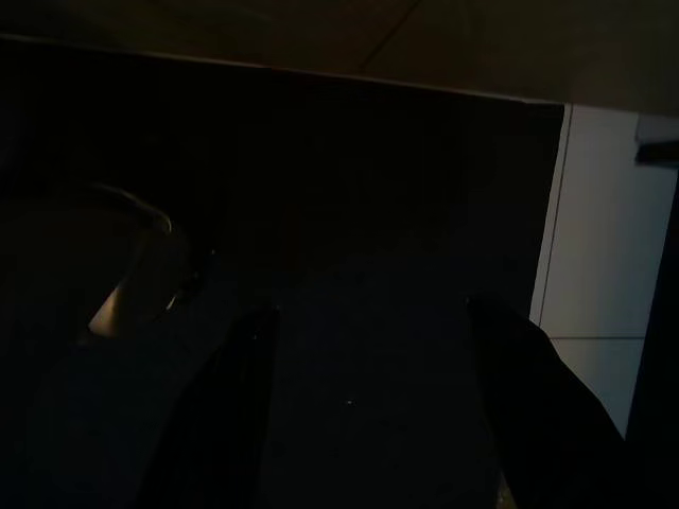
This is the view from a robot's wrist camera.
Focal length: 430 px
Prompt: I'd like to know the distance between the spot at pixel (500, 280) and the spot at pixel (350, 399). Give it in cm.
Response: 30

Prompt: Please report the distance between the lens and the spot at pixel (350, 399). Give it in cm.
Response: 64

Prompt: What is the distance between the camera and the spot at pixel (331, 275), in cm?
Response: 63

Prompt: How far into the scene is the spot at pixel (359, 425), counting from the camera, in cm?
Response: 65

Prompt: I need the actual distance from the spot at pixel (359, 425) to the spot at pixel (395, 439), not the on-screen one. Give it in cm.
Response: 6

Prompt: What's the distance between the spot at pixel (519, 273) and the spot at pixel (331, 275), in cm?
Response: 31

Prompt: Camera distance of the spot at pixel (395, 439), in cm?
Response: 66

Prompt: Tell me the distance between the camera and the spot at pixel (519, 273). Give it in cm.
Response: 69

